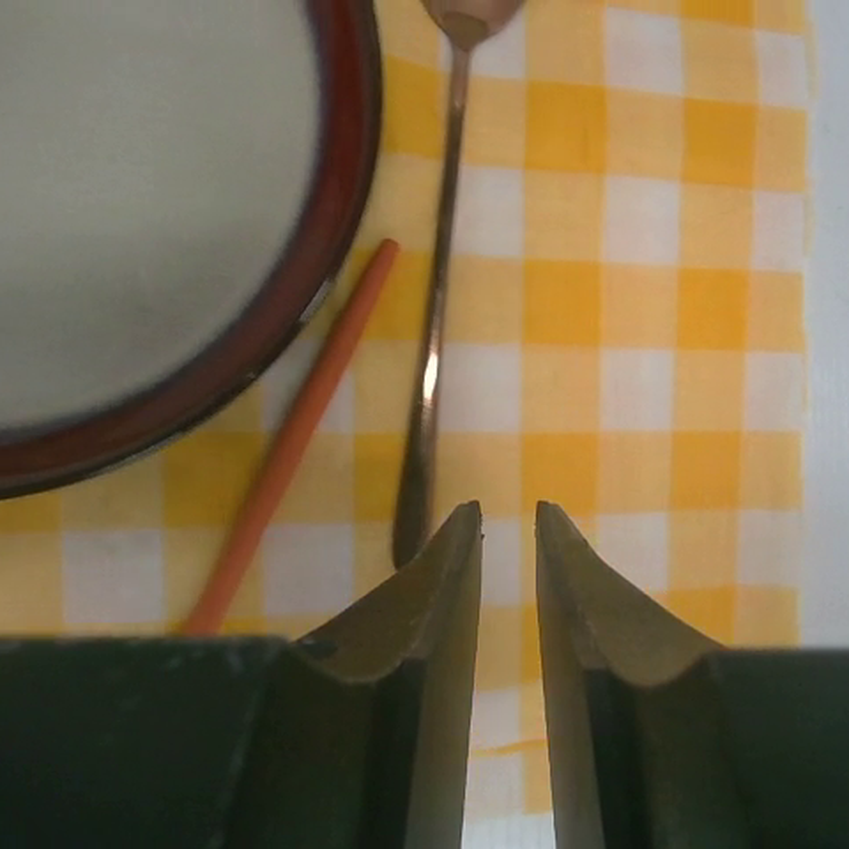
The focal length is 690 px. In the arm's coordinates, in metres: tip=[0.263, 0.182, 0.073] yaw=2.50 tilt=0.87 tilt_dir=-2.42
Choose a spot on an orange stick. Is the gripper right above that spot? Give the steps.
Orange stick: pixel (333, 361)
Going straight down, the gripper lands at: (459, 486)
Gap right in the picture ≈ -0.036 m
Gap up in the picture ≈ 0.036 m
Picture right, in the arm's axes = (cos(yaw), sin(yaw)) = (cos(2.50), sin(2.50)) = (-0.801, 0.598)
Picture up, in the arm's axes = (-sin(yaw), cos(yaw)) = (-0.598, -0.801)
Move = gap right * picture right + gap up * picture up = -0.036 * (-0.801, 0.598) + 0.036 * (-0.598, -0.801) = (0.007, -0.050) m
Goal = tip + move = (0.263, 0.182) + (0.007, -0.050) = (0.270, 0.132) m
Distance to move = sqrt(0.007^2 + (-0.050)^2) = 0.050 m
Lined up (within 0.02 m)? 0.050 >= 0.02, so no
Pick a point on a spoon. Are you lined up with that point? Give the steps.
Spoon: pixel (414, 485)
Going straight down, the gripper lands at: (459, 486)
Gap right in the picture ≈ -0.013 m
Gap up in the picture ≈ 0.000 m
Picture right, in the arm's axes = (cos(yaw), sin(yaw)) = (cos(2.50), sin(2.50)) = (-0.801, 0.598)
Picture up, in the arm's axes = (-sin(yaw), cos(yaw)) = (-0.598, -0.801)
Move = gap right * picture right + gap up * picture up = -0.013 * (-0.801, 0.598) + 0.000 * (-0.598, -0.801) = (0.010, -0.008) m
Goal = tip + move = (0.263, 0.182) + (0.010, -0.008) = (0.273, 0.174) m
Distance to move = sqrt(0.010^2 + (-0.008)^2) = 0.013 m
Lined up (within 0.02 m)? 0.013 < 0.02, so yes
